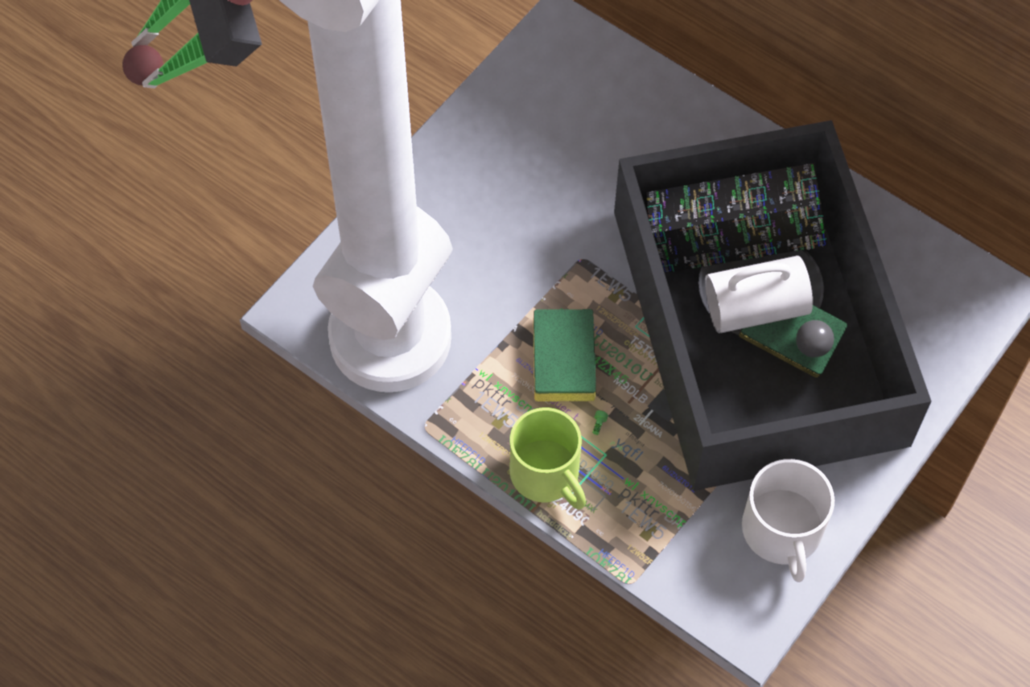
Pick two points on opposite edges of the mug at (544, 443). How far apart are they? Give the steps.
True size ≈ 10.6 cm
Edge pixels: (542, 408), (548, 501)
Size in pixels = √((548 − 542)² + (501 − 408)²) = 93 px
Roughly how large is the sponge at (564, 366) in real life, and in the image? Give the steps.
True size ≈ 11.4 cm
Edge pixels: (564, 309), (564, 401)
Size in pixels = 401 − 309 = 92 px
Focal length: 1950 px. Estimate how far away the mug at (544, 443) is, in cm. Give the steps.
Distance = focal length × true size / size in pixels = 1950 × 10.6 / 93 = 222.3 cm
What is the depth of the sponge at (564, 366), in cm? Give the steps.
Distance = focal length × true size / size in pixels = 1950 × 11.4 / 92 = 241.6 cm
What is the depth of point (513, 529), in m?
3.101
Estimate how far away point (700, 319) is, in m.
2.322
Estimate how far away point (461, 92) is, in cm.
247.8
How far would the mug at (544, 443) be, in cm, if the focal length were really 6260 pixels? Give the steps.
Distance = focal length × true size / size in pixels = 6260 × 10.6 / 93 = 713.5 cm
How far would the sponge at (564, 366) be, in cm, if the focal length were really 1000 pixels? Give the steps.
Distance = focal length × true size / size in pixels = 1000 × 11.4 / 92 = 123.9 cm
